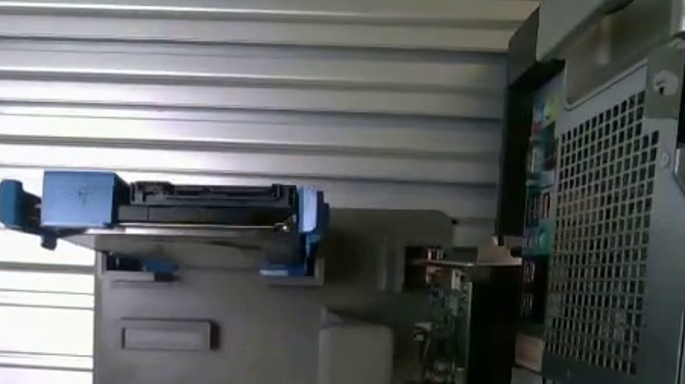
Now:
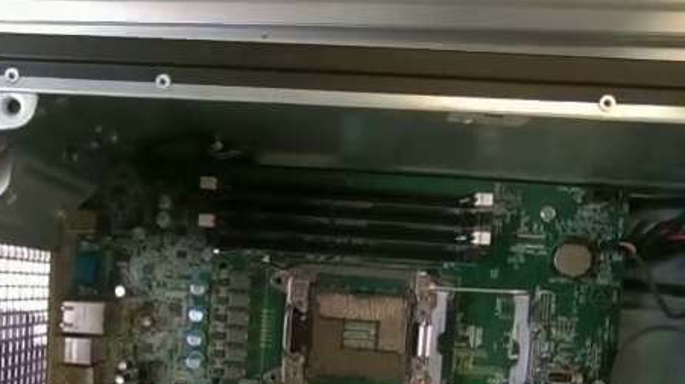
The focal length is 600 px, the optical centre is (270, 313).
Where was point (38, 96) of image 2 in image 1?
out of view
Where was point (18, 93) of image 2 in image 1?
out of view
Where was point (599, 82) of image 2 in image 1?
out of view
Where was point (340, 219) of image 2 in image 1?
out of view
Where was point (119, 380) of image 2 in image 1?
hidden
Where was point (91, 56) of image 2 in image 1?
out of view
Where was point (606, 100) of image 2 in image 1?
out of view
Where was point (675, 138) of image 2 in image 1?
out of view
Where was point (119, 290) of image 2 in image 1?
hidden
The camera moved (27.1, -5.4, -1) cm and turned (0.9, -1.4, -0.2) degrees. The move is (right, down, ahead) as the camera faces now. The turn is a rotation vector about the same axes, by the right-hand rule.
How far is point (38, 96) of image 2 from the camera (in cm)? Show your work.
In image 1: out of view, so can't triangulate
Depth by eye ≈ 19.6 cm
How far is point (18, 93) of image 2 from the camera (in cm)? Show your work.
In image 1: out of view, so can't triangulate
Depth by eye ≈ 19.6 cm
